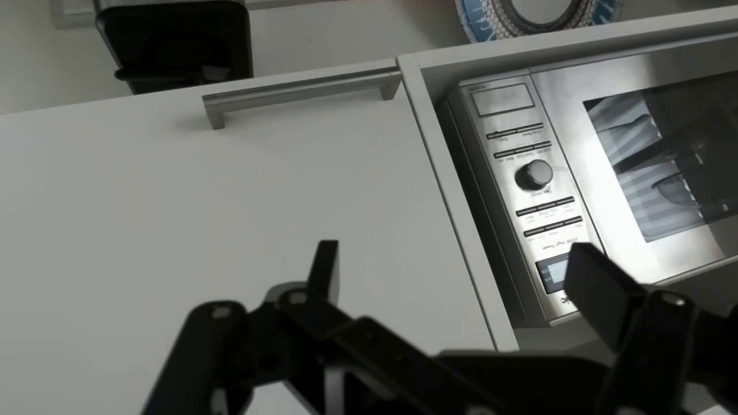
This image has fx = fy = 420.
<question>Say the depth of the white cabinet door at (230, 202). I need it in centimeters. Format: JSON</question>
<answer>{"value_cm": 38.3}</answer>
<question>How far away from the viewer does the point at (677, 245) sit? I need it in centimeters. Format: JSON</question>
<answer>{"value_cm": 44.4}</answer>
<question>Tell me the distance between the point at (444, 171) and the white cabinet door at (230, 202). I need it in centimeters. Format: JSON</question>
<answer>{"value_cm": 20.3}</answer>
<question>camera to the point at (453, 257) distance pls
I need it in centimeters. Format: JSON</question>
<answer>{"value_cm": 39.7}</answer>
<question>What is the distance between the camera and the silver microwave at (507, 173)? I need it in centimeters. Format: JSON</question>
<answer>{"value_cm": 43.0}</answer>
<question>Looking at this photo, what's the depth of the point at (259, 196)? I need it in centimeters. Format: JSON</question>
<answer>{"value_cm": 38.9}</answer>
<question>Which lies at a shorter distance from the camera: the point at (613, 93) or the point at (376, 240)? Format: JSON</question>
<answer>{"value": "point at (376, 240)"}</answer>
